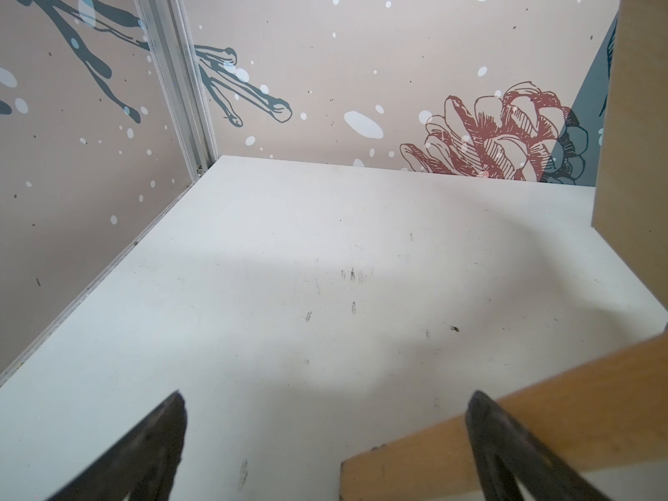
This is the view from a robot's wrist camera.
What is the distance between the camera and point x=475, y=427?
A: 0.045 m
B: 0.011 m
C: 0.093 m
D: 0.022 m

C

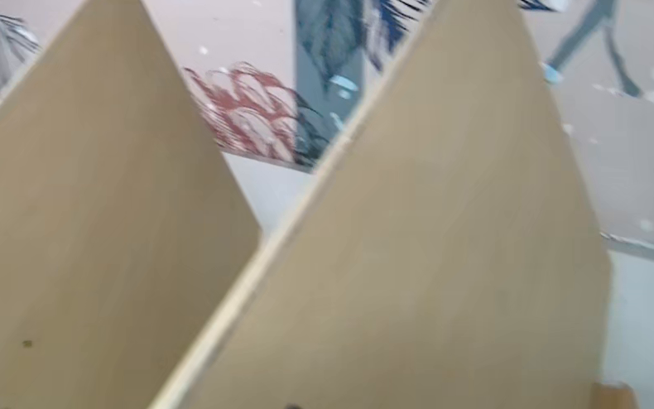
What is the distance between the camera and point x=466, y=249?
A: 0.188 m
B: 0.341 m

B

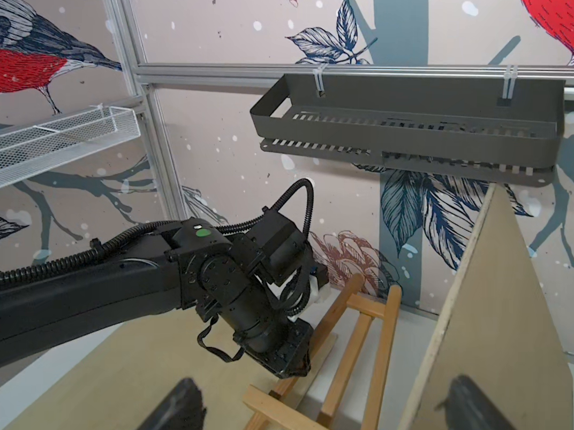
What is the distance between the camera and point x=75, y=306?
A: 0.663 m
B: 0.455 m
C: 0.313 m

C

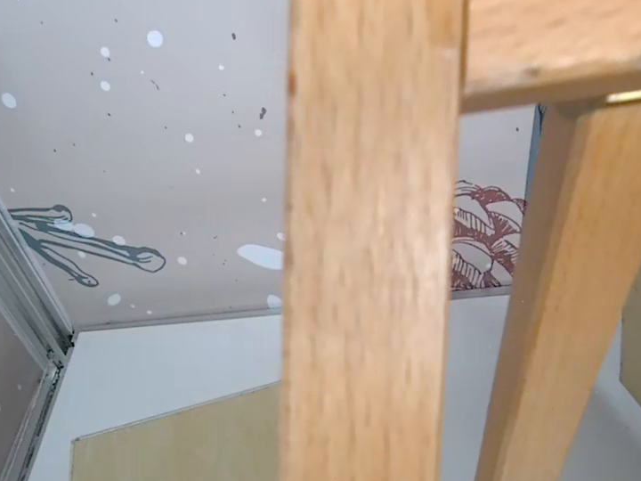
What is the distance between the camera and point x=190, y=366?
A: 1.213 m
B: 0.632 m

B

